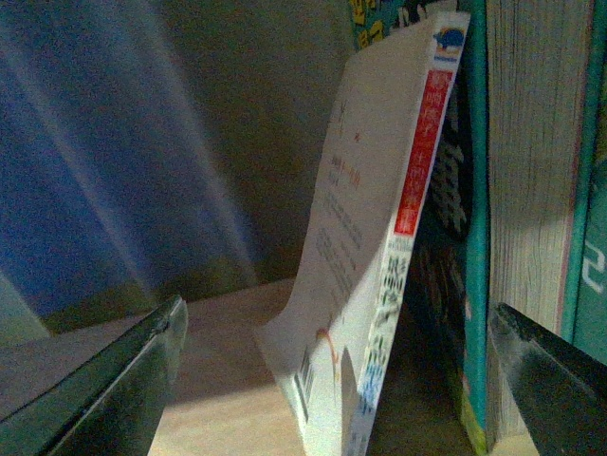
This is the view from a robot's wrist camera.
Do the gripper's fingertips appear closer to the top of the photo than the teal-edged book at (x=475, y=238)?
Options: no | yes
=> no
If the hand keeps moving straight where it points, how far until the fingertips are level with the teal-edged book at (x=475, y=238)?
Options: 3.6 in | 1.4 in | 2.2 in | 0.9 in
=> 1.4 in
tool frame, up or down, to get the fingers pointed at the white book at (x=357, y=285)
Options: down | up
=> down
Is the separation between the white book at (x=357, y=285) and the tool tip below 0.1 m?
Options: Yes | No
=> Yes
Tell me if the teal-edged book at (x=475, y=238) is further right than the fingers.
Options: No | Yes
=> Yes
